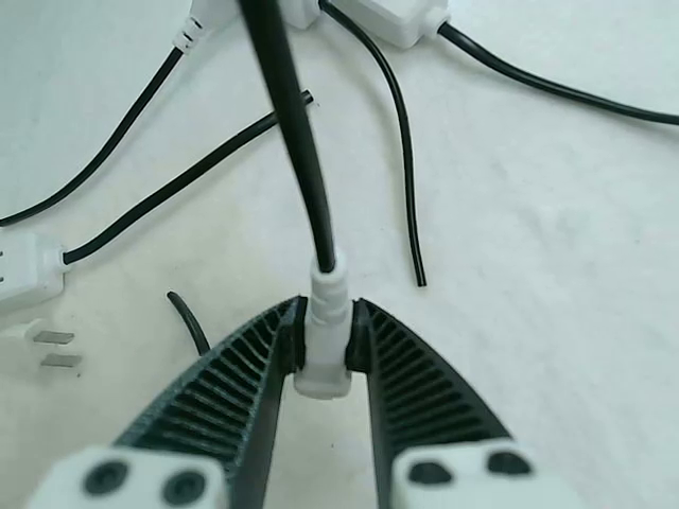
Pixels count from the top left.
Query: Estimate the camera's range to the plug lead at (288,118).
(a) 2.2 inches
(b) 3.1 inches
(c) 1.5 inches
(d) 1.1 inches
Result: b
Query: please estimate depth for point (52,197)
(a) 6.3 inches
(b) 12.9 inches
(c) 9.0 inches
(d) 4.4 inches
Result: c
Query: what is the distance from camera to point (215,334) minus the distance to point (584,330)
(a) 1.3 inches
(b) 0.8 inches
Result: a
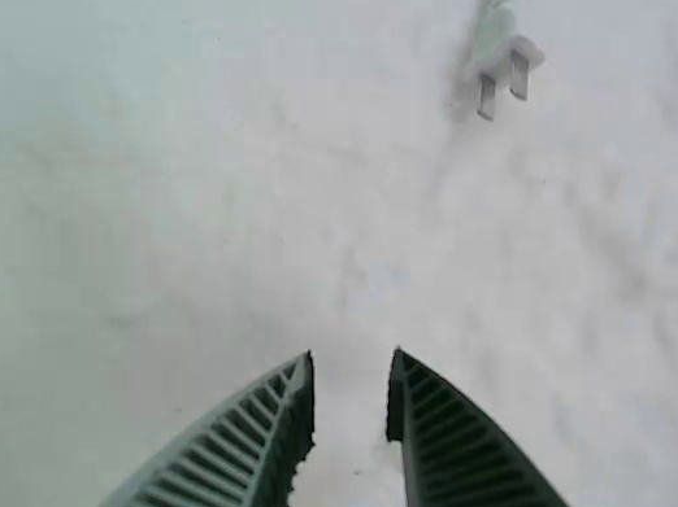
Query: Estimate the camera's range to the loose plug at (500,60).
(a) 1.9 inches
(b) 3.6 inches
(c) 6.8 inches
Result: c
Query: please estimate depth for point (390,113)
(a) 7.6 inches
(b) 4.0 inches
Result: a
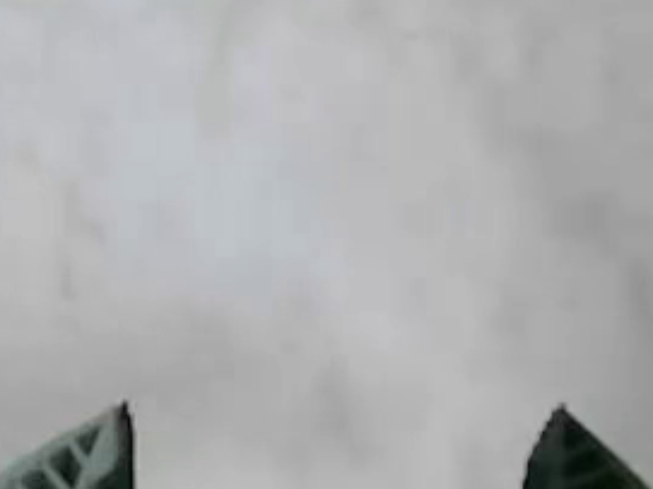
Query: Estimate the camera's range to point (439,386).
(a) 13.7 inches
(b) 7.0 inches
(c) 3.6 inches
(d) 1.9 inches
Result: b
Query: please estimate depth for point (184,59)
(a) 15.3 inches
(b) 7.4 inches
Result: b
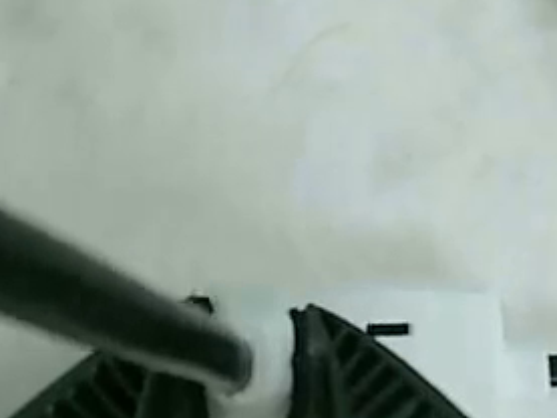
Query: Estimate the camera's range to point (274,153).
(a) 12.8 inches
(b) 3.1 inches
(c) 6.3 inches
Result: c
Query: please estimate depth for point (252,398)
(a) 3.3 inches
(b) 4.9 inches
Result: b
